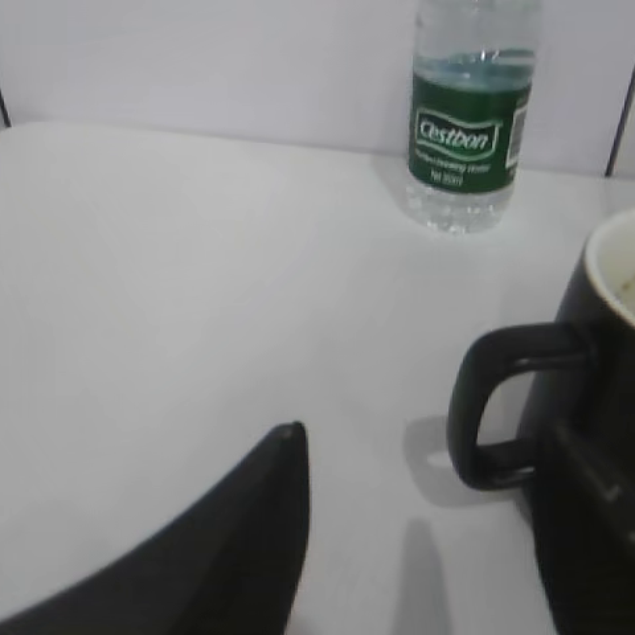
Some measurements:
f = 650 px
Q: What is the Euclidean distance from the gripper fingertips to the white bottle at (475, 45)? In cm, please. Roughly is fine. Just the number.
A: 23
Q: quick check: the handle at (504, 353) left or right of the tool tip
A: right
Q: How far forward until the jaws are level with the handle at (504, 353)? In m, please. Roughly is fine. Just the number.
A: 0.05
